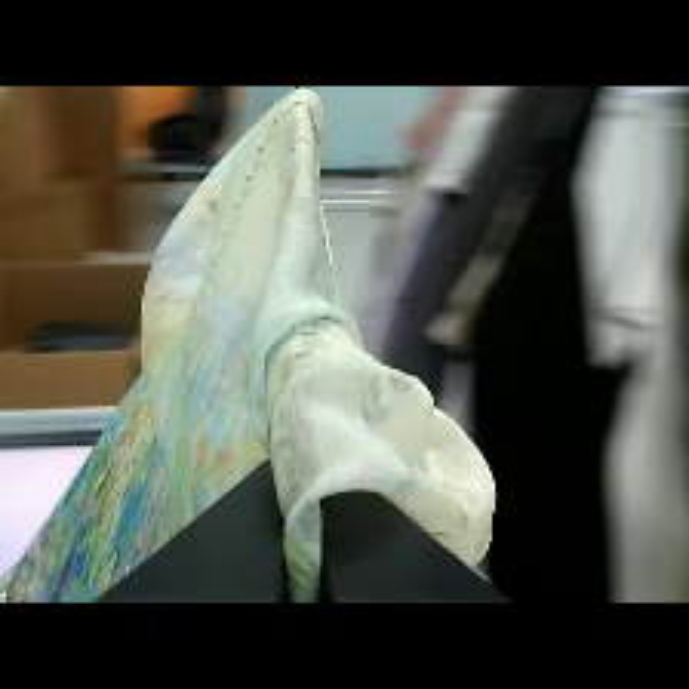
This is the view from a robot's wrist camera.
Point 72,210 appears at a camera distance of 2318 mm.
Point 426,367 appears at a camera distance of 687 mm.
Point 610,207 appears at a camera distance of 537 mm.
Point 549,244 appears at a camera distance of 577 mm.
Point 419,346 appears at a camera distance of 689 mm.
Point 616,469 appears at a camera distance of 580 mm.
